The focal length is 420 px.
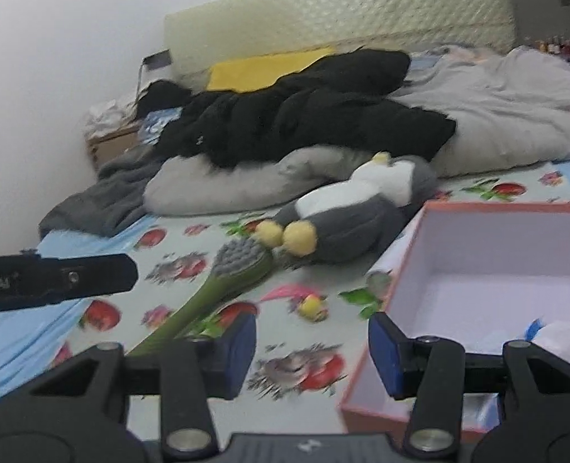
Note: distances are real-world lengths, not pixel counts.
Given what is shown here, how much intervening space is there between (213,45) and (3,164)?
120.6cm

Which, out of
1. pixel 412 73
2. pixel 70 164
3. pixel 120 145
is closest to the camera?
pixel 412 73

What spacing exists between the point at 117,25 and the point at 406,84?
1.709 m

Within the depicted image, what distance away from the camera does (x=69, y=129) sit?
5.933ft

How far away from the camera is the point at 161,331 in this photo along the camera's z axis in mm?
578

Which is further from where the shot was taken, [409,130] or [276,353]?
[409,130]

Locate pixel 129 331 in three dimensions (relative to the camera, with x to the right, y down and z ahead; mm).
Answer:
(-254, 163, 627)

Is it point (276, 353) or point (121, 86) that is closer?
point (276, 353)

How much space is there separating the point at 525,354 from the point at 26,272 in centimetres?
16.0

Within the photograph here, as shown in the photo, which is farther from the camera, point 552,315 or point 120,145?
point 120,145

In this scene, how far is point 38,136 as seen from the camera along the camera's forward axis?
1.632 meters

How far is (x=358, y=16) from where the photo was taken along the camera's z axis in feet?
5.977

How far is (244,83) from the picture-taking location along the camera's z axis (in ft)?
6.133

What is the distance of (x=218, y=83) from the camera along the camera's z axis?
6.370ft

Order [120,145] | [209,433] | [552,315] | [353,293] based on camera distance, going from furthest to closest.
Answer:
[120,145]
[353,293]
[552,315]
[209,433]

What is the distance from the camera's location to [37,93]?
1604 mm

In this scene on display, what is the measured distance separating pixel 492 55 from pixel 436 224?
3.250 feet

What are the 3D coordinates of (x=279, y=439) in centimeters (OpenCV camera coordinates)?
(-0.1, 3.5, 6.4)

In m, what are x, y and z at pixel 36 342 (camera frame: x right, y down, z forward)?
(-0.456, 0.202, 0.638)

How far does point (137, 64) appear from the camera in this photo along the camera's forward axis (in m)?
2.127

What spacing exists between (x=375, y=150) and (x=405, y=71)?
0.439 metres

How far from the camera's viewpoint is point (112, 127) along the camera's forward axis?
77.67 inches

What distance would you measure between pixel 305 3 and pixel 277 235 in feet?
5.411
